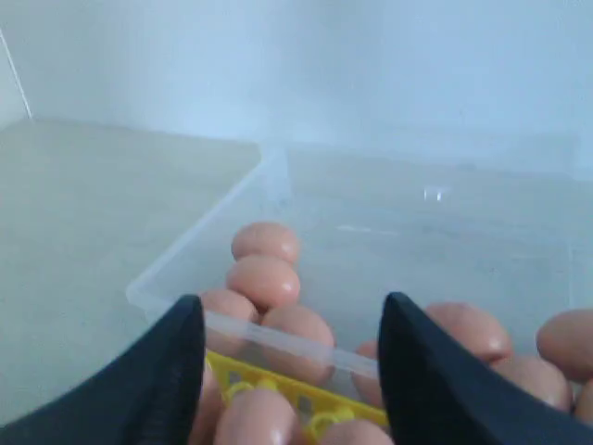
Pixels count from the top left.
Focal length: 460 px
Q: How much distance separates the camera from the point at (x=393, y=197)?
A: ~47.7 centimetres
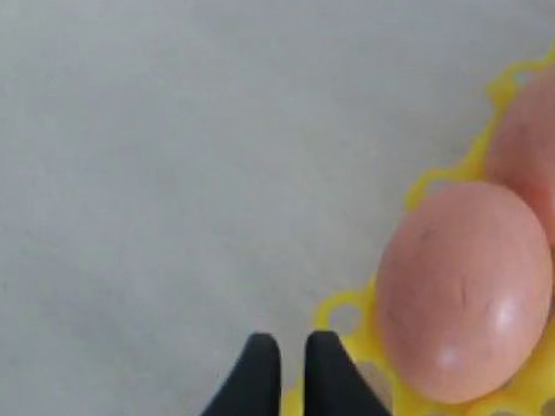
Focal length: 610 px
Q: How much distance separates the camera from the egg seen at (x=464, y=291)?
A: ~14.3 centimetres
